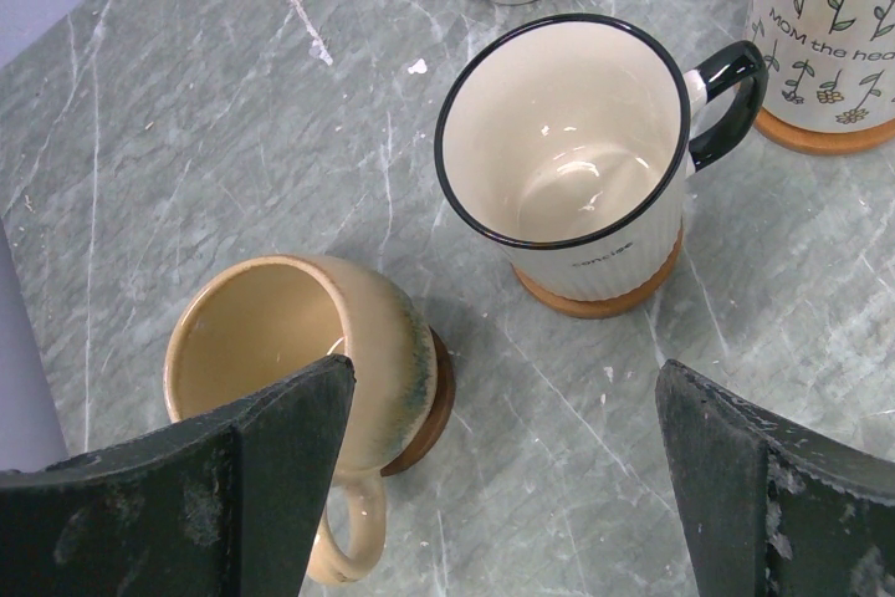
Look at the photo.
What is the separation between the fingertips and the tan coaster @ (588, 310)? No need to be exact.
12 cm
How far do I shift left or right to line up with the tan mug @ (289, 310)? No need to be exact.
10 cm left
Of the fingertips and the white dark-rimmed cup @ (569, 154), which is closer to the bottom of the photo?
the fingertips
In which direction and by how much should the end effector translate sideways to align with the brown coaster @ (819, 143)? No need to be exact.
15 cm right
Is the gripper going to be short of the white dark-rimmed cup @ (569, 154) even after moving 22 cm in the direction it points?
nope
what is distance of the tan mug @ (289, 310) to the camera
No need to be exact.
25 cm
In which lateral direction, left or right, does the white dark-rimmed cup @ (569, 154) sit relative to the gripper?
right
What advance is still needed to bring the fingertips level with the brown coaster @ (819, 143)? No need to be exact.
14 cm
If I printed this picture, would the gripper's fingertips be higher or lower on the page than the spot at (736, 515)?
higher
